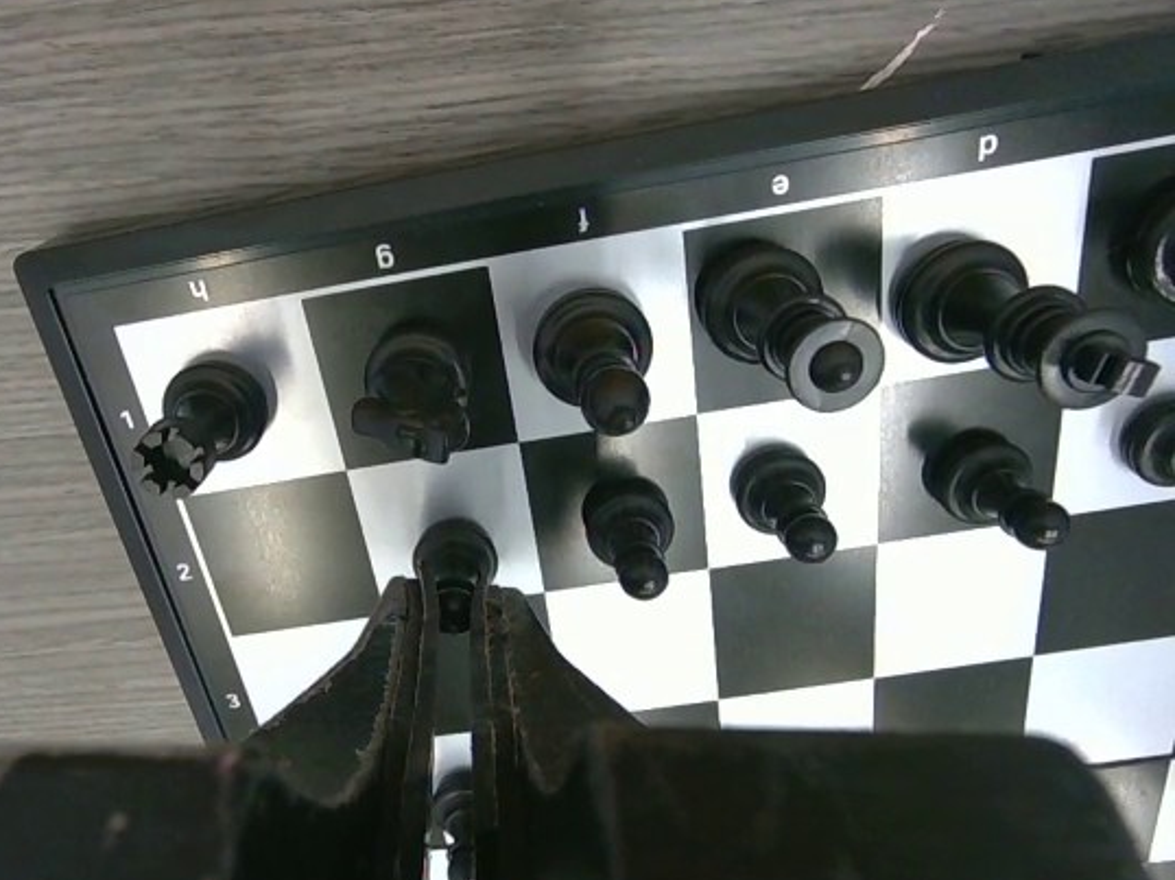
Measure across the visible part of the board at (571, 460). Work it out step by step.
Real size ≈ 18.4 cm
Endpoints: (92, 460), (1119, 460)
Size in pixels = 1119 − 92 = 1027 px
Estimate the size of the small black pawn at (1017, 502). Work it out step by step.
Real size ≈ 2.5 cm
Endpoints: (937, 449), (1066, 535)
Size in pixels = √((1066 − 937)² + (535 − 449)²) = 155 px
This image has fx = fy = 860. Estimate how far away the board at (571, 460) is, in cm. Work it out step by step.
Distance = focal length × real size ÷ size in pixels = 860 × 18.4 ÷ 1027 = 15.4 cm
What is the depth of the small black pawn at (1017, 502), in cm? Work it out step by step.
Distance = focal length × real size ÷ size in pixels = 860 × 2.5 ÷ 155 = 13.9 cm
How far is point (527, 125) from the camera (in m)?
0.144
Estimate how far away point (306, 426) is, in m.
0.150
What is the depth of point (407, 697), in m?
0.092
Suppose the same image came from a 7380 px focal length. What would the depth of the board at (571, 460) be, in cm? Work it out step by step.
Distance = focal length × real size ÷ size in pixels = 7380 × 18.4 ÷ 1027 = 132.2 cm
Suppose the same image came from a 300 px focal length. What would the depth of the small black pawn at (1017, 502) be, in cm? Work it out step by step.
Distance = focal length × real size ÷ size in pixels = 300 × 2.5 ÷ 155 = 4.8 cm
